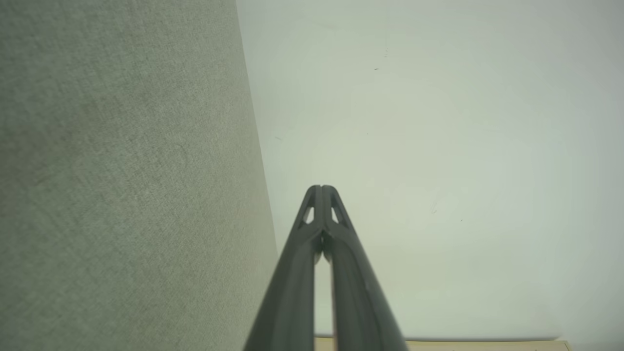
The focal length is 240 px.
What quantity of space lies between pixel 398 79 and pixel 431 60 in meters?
0.066

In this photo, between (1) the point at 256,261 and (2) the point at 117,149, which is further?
(1) the point at 256,261

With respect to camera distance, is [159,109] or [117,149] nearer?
[117,149]

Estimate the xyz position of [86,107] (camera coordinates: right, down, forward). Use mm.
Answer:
(-119, -40, 119)

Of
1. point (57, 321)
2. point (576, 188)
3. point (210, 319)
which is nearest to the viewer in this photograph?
point (57, 321)

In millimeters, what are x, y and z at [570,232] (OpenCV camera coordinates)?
(685, 127, 592)

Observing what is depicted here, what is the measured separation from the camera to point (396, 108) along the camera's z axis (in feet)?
1.598

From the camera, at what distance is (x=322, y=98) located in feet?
1.615

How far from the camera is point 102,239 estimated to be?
0.131 m

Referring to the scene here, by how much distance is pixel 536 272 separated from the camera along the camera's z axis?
66.3 centimetres

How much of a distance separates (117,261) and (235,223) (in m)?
0.178

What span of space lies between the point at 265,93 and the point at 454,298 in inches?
33.07

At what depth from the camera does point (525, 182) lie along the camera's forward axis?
538mm

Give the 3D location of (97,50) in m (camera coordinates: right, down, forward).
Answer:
(-0.118, -0.073, 0.122)

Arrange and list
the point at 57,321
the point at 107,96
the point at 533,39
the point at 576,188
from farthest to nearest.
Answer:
1. the point at 576,188
2. the point at 533,39
3. the point at 107,96
4. the point at 57,321

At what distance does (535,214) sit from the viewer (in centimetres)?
57.6

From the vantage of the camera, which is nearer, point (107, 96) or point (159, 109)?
point (107, 96)

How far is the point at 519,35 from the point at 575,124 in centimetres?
23.6

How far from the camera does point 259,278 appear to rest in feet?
1.459

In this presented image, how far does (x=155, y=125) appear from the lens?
16.6 centimetres

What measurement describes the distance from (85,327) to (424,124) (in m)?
0.562

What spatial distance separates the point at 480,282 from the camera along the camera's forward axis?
70.7 cm

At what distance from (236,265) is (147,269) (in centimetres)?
16.9
